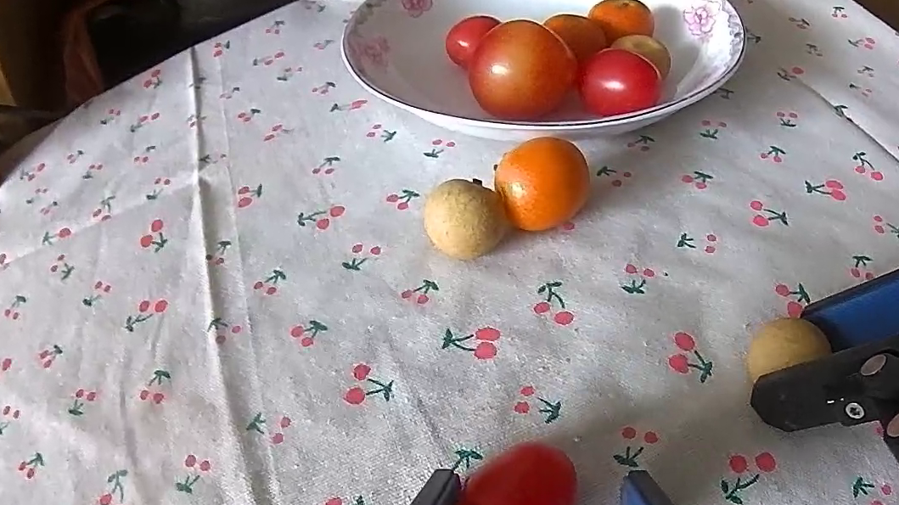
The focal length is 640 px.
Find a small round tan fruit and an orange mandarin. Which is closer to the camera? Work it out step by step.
Small round tan fruit: pixel (781, 345), depth ≈ 16.9 cm
Orange mandarin: pixel (545, 183), depth ≈ 20.0 cm
Depths: 16.9 < 20.0
Closer: small round tan fruit
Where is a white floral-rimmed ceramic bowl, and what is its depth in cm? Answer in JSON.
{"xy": [395, 48], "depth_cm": 26.7}
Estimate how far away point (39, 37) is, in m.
0.278
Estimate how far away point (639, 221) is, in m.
0.222
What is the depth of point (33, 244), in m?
0.222
